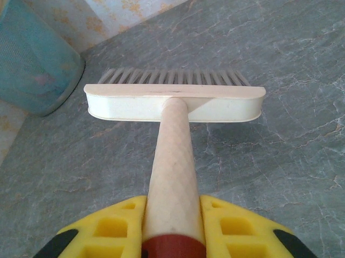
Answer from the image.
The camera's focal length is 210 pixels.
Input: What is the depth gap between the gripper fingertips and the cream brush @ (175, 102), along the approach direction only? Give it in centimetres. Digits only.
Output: 8.3
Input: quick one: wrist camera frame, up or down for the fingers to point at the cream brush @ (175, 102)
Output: up
